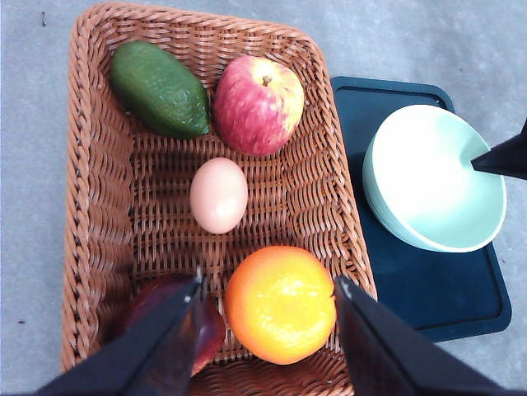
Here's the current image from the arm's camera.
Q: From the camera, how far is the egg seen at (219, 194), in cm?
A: 27.0 cm.
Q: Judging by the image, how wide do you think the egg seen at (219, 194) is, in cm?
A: 4.3 cm.
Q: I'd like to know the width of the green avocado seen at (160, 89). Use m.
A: 0.053 m.
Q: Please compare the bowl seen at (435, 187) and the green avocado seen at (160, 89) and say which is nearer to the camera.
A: The green avocado.
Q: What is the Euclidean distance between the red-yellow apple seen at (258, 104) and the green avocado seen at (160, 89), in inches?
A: 2.8 in.
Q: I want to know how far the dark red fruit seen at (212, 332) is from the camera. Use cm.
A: 22.6 cm.
